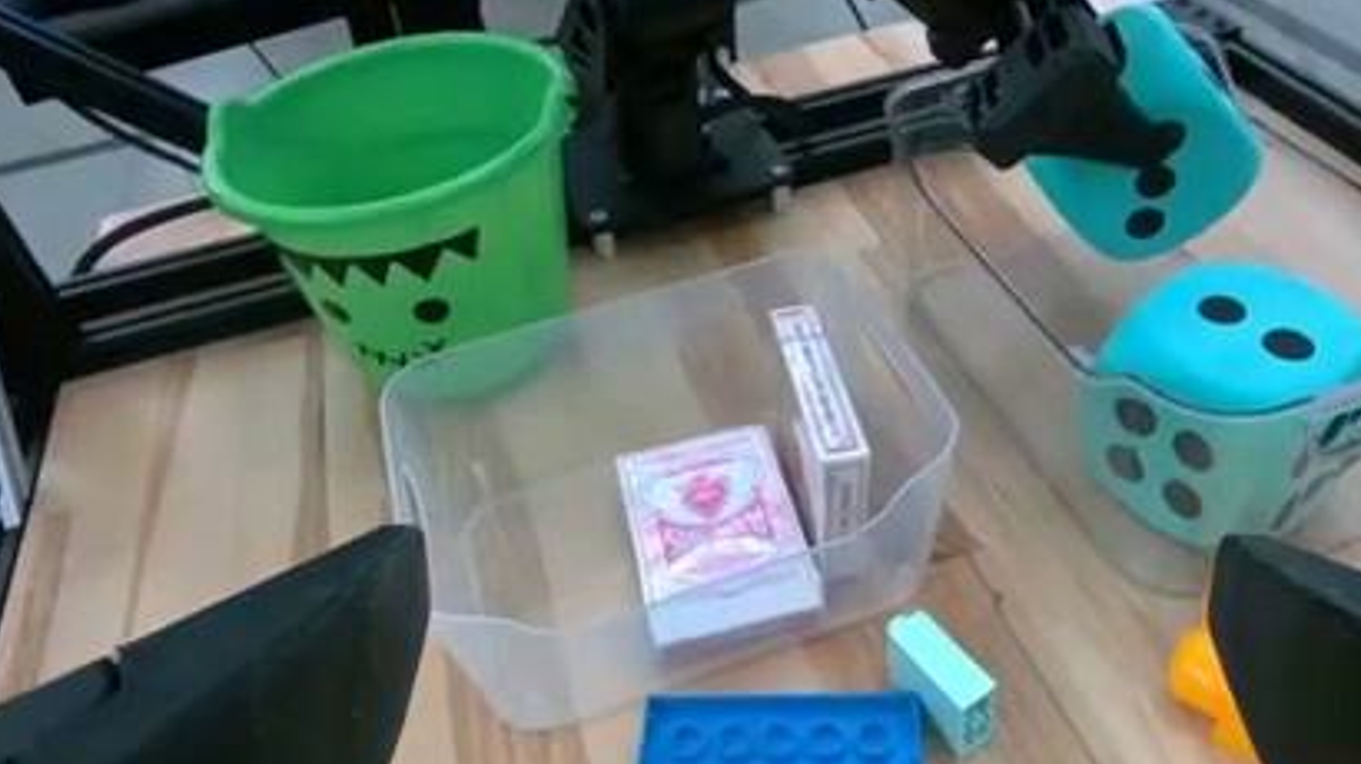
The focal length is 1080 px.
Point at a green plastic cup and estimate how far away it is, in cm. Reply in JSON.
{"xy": [386, 157], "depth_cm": 56.6}
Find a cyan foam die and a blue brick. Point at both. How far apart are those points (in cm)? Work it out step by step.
Cyan foam die: pixel (1236, 340), depth ≈ 39.1 cm
Blue brick: pixel (735, 745), depth ≈ 37.6 cm
Gap in the image plane ≈ 23.2 cm
Depth gap = 39.1 − 37.6 = 1.5 cm
Distance = √(gap in the image plane² + depth gap²) = √(23.2² + 1.5²) = 23.2 cm
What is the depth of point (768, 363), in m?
0.527
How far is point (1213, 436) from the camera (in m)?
0.370
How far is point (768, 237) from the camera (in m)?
0.626
